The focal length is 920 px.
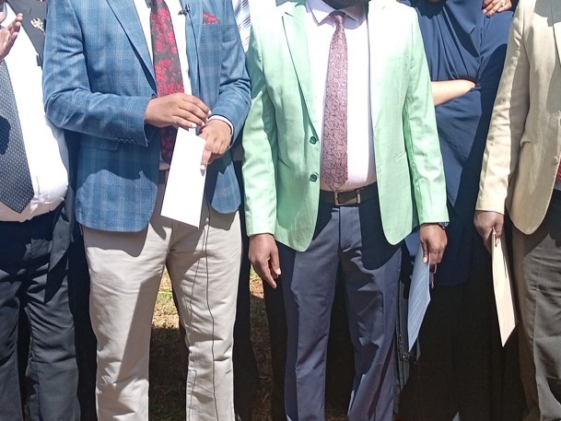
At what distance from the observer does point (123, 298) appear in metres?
3.31

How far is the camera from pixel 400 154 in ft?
11.2

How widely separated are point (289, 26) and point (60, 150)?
37.2 inches

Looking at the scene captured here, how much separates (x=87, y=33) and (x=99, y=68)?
0.40 feet

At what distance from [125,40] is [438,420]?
2.04m

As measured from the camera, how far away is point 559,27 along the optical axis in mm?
3289

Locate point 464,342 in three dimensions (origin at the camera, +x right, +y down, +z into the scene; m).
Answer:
(0.78, 0.55, 3.85)

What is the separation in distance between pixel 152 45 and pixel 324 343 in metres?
1.31

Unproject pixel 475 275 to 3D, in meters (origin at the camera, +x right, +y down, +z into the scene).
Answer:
(0.81, 0.27, 3.77)

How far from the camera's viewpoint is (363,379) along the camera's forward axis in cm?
360

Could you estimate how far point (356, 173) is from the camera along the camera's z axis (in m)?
3.37

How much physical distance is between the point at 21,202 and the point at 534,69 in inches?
75.3

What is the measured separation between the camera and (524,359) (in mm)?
3616

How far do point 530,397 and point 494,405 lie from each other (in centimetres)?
30

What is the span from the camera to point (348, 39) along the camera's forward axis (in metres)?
3.36

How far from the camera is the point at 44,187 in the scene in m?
3.29

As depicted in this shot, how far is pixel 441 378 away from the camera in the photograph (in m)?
3.86

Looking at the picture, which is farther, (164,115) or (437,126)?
(437,126)

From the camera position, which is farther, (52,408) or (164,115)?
(52,408)

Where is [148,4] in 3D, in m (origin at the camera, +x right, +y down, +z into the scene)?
(-0.46, -0.72, 3.24)
